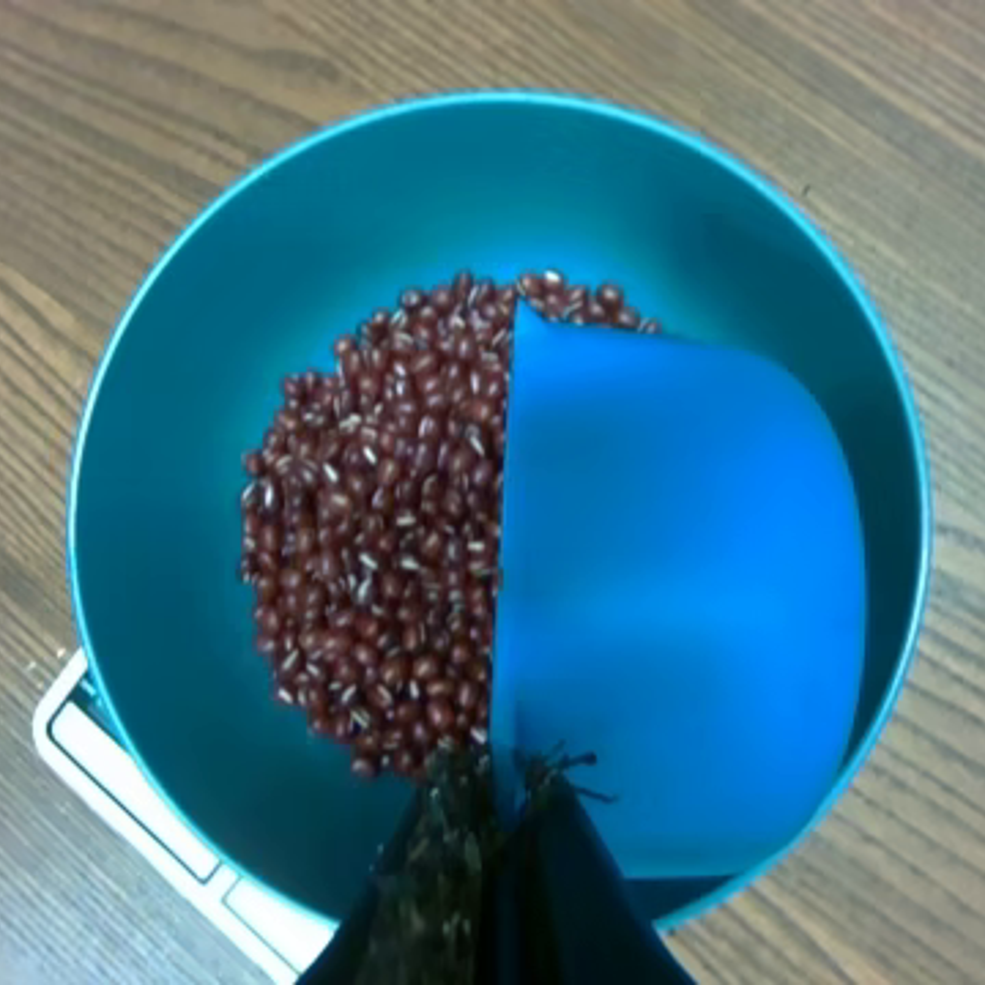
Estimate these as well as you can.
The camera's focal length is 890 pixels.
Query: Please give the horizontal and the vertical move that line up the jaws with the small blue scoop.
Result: 1.8cm right; 1.7cm up.
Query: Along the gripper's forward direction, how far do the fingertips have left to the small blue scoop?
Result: 1.5cm.
